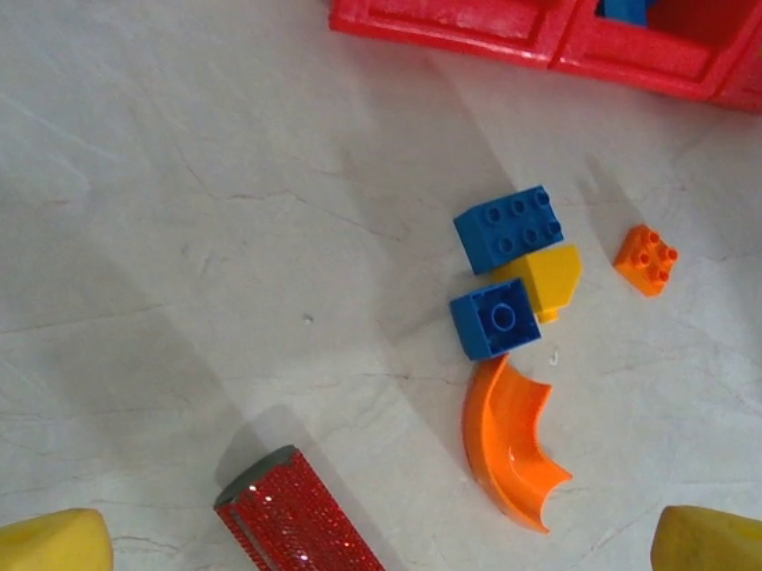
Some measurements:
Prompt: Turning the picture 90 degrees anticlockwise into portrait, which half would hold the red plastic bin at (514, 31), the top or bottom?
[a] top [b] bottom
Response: [a]

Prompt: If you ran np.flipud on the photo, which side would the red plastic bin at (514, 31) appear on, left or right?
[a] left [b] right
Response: [b]

